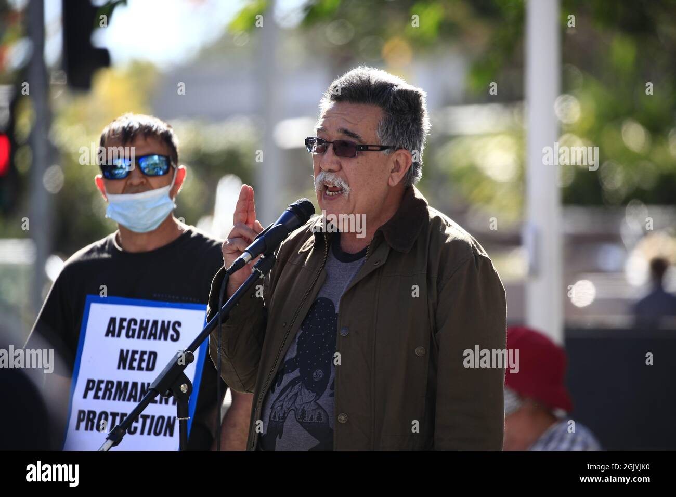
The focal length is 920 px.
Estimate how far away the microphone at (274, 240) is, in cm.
309.0
